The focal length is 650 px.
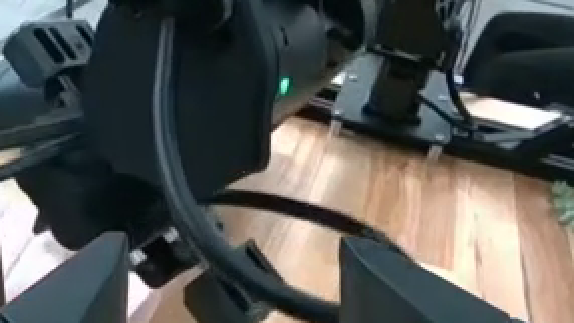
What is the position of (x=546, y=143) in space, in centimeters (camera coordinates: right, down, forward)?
(27.0, -1.9, 73.6)

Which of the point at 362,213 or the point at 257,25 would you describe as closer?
the point at 257,25

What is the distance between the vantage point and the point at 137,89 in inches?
7.53

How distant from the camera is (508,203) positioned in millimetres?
691

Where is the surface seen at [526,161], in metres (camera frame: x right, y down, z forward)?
(0.253, 0.000, 0.746)

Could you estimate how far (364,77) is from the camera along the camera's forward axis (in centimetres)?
82.8

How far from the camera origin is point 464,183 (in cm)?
71.2

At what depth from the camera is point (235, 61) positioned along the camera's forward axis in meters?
0.181

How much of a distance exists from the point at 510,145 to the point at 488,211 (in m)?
0.109

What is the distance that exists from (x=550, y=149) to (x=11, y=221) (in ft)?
1.903

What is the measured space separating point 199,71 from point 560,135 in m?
0.623

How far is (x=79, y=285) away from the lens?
8.2 cm

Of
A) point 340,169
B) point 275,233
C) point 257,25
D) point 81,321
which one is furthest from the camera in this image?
point 340,169

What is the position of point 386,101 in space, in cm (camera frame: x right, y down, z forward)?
(10.8, -6.8, 75.5)

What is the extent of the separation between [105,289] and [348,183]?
0.594 metres

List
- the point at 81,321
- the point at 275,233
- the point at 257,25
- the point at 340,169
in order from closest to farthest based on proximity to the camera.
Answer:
the point at 81,321 < the point at 257,25 < the point at 275,233 < the point at 340,169

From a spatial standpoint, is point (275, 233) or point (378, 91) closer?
point (275, 233)

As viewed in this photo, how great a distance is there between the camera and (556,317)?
55.1 centimetres

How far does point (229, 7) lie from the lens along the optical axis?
176 millimetres

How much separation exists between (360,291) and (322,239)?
492mm

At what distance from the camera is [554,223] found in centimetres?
67.2

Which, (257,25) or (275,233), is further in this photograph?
(275,233)

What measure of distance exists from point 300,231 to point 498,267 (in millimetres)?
172
